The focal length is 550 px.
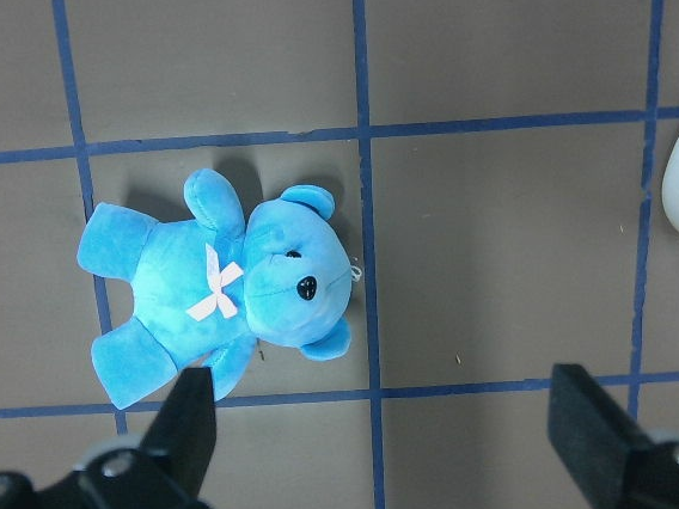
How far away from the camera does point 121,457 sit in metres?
0.10

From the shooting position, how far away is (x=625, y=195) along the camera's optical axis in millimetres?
473

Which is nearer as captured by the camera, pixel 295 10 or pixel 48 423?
pixel 295 10

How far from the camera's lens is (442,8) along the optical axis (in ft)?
1.47

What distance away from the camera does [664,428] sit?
50.6 cm

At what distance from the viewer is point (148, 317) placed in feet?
1.39

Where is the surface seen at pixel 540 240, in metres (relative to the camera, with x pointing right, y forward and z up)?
(0.174, 0.479, 0.012)

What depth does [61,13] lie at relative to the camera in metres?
0.45

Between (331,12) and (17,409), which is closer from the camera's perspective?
(331,12)

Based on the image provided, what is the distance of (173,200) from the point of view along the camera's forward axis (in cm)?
47.0

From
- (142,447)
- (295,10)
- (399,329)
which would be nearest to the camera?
(142,447)

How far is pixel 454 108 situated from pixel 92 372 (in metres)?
0.39

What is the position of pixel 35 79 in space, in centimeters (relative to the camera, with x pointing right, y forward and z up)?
(-25.3, 45.5, 14.6)

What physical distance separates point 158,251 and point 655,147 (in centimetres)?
41.8

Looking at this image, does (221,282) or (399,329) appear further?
(399,329)

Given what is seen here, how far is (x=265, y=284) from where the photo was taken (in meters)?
0.40

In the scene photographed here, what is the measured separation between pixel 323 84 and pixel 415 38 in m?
0.08

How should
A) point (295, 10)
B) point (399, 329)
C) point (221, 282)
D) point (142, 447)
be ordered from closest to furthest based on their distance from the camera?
point (142, 447), point (221, 282), point (295, 10), point (399, 329)

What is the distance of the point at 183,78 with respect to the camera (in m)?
0.46

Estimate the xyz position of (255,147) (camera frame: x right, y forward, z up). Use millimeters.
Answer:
(-71, 464, 90)

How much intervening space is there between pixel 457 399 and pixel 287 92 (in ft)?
1.01

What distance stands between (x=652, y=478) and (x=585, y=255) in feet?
1.35

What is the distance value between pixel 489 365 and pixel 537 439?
0.275ft
